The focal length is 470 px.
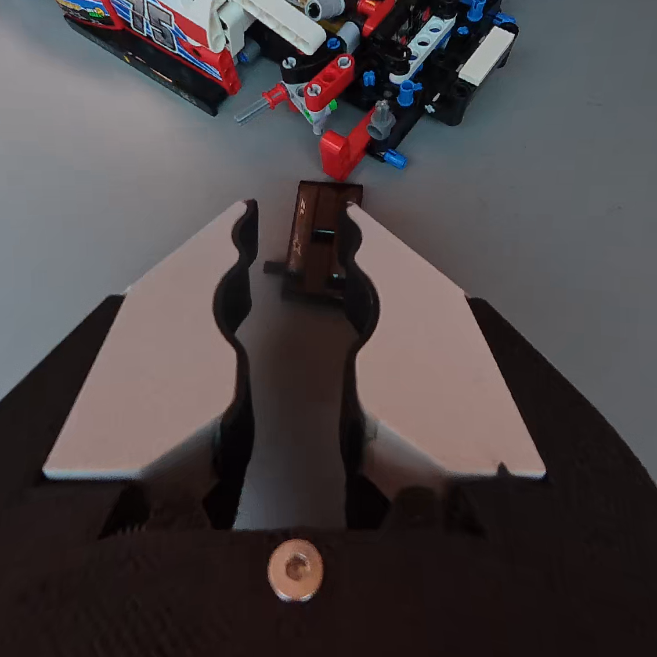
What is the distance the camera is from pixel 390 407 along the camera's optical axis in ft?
0.25

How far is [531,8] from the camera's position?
0.613 feet

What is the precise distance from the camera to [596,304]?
0.528 ft

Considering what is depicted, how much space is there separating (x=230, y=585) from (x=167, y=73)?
0.648ft

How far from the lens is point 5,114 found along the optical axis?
192 mm

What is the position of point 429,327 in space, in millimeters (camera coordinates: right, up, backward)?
(19, 1, -90)

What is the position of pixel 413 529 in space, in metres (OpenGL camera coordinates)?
(0.010, -0.024, -0.063)

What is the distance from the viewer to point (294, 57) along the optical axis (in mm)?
157

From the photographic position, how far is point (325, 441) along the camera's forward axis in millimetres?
157

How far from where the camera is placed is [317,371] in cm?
16.2

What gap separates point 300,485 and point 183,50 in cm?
17.1

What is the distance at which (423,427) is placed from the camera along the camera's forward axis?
0.07m

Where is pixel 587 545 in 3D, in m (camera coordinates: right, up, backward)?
(0.031, -0.025, -0.063)

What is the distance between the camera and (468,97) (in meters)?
0.15
